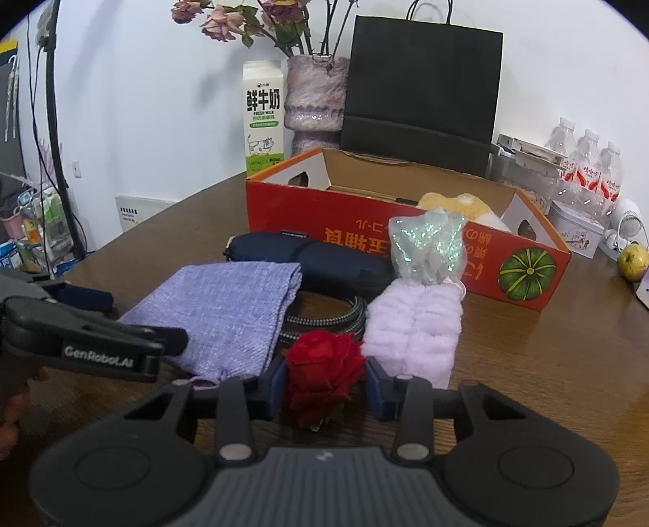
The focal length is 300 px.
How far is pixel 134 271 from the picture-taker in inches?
10.76

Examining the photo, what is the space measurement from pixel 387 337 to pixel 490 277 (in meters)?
0.149

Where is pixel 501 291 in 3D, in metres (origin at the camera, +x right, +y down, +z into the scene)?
(0.168, -0.001, 0.255)

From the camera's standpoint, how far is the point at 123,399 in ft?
0.510

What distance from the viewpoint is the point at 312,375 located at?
0.128 metres

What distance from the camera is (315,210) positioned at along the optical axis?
10.73 inches

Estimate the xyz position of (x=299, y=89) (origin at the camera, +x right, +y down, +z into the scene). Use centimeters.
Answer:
(-4.6, -35.2, 43.5)

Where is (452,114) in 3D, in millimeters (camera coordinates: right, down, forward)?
(199, -281, 386)

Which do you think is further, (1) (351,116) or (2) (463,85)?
(1) (351,116)

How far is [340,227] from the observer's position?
275mm

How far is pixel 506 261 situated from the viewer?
235mm

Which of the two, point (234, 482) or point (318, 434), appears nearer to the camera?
point (234, 482)

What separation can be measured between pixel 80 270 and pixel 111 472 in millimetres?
350

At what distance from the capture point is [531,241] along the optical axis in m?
0.216

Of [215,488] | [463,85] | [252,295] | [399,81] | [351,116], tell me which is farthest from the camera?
[351,116]

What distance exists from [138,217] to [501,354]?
1184 mm

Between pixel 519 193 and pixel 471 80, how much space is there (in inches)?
7.50

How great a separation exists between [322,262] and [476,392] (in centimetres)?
16.5

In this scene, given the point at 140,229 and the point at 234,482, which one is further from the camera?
the point at 140,229

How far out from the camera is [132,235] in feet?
1.115

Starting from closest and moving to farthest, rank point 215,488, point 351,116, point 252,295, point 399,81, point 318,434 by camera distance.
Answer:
1. point 215,488
2. point 318,434
3. point 252,295
4. point 399,81
5. point 351,116

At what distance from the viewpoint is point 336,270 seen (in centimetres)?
22.3

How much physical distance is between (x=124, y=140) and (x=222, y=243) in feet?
2.964
